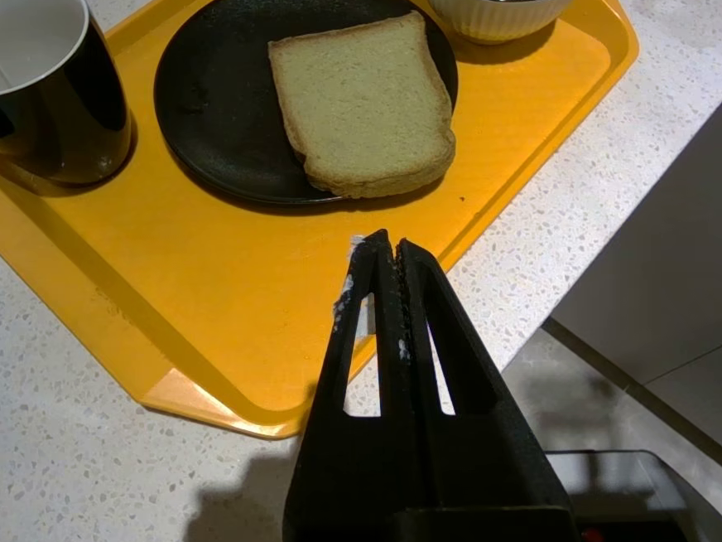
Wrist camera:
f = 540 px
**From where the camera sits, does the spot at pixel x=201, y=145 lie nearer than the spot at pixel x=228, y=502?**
no

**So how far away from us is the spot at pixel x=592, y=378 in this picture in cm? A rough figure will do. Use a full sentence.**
The distance between the camera and the spot at pixel x=592, y=378 comes out to 115 centimetres.

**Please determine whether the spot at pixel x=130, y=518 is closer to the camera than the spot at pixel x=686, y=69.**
yes

